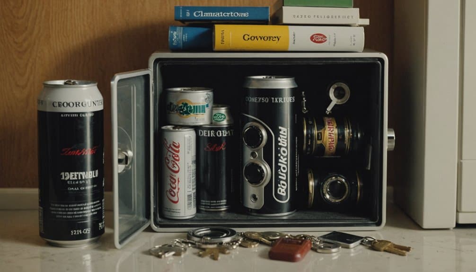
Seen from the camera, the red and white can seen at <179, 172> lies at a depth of 110.7 centimeters.
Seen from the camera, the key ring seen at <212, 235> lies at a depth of 107.7 centimeters.
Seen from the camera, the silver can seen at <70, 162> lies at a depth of 103.7 centimeters.
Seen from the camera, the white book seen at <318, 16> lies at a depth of 108.7 centimeters.
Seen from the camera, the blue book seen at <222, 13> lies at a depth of 109.1 centimeters.
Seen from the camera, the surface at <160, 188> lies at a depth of 112.1 centimeters.
